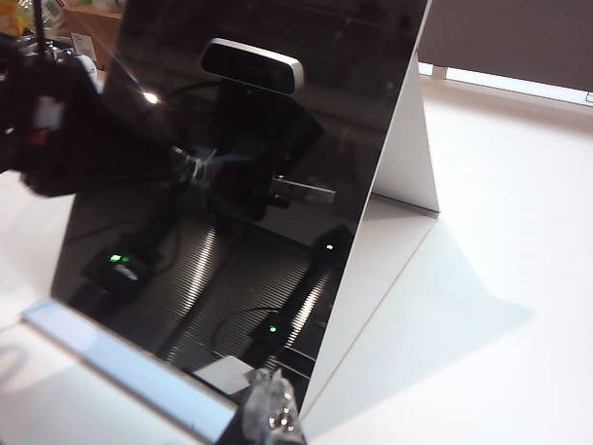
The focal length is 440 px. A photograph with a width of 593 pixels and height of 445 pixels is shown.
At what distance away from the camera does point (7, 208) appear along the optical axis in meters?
0.405

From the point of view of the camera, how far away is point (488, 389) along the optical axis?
0.247 metres

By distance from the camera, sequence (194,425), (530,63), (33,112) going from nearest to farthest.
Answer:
1. (33,112)
2. (194,425)
3. (530,63)

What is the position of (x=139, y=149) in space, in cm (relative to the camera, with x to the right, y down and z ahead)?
(-7.8, -3.6, 22.2)

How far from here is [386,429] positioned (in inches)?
8.99

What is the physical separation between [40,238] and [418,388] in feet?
1.025

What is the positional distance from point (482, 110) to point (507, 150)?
12.3 cm

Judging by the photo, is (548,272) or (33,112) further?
(548,272)

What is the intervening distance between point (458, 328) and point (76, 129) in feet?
0.797

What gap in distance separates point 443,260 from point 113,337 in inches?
9.32

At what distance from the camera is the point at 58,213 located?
398 millimetres

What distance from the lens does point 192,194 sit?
0.247m

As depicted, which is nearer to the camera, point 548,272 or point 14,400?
point 14,400

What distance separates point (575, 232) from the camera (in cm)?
36.7

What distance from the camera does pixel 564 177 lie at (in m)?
0.443

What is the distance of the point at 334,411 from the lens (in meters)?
0.237

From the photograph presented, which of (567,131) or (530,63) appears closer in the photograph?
(567,131)

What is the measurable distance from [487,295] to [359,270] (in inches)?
3.55

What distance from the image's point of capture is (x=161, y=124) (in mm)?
251

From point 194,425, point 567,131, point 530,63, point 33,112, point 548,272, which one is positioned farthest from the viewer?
point 530,63

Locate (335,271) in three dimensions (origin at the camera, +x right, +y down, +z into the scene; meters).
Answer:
(0.019, 0.024, 0.220)

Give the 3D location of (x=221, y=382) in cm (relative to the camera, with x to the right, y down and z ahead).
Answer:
(-4.0, 8.5, 23.8)

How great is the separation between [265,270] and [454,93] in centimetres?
53.5
